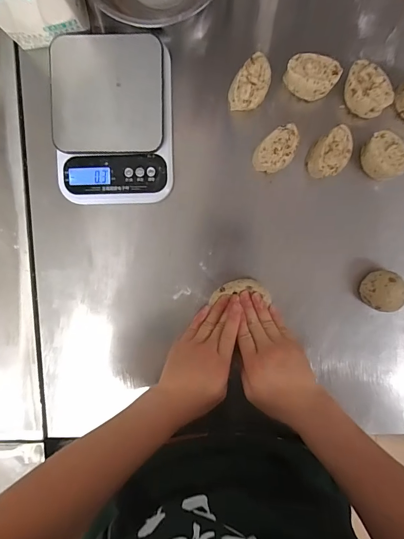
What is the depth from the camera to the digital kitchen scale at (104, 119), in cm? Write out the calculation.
Edge pixels: (110, 34), (110, 204)
Physical size across the view ≈ 21.5 cm
Apparent size = 204 − 34 = 170 px
Focal length ≈ 350 px
Distance = focal length × physical size / apparent size = 350 × 21.5 / 170 = 44.3 cm
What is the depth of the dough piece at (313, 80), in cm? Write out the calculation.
Edge pixels: (282, 76), (340, 76)
Physical size across the view ≈ 6.9 cm
Apparent size = 340 − 282 = 58 px
Distance = focal length × physical size / apparent size = 350 × 6.9 / 58 = 41.6 cm
